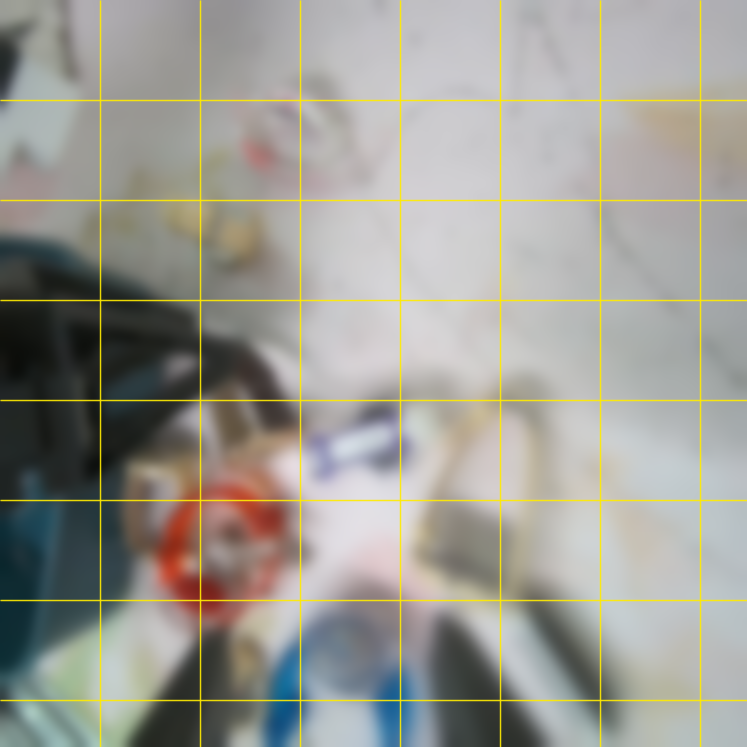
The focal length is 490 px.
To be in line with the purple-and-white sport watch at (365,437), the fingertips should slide 1.5 centimeters to the right.
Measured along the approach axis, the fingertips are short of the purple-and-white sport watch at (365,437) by 10.8 centimeters.
